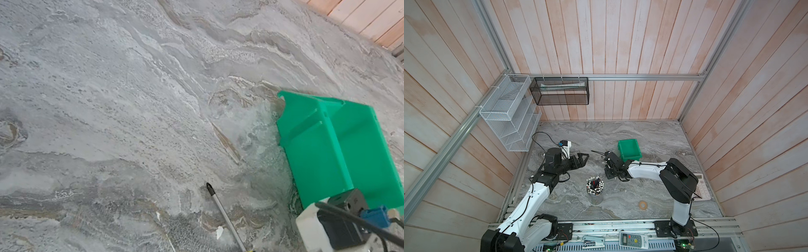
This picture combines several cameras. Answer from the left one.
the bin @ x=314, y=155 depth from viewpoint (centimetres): 35.7
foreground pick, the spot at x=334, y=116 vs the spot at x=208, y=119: spot at x=208, y=119
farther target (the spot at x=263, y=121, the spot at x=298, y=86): spot at x=298, y=86
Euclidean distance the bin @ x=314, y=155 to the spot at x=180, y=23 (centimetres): 21.2
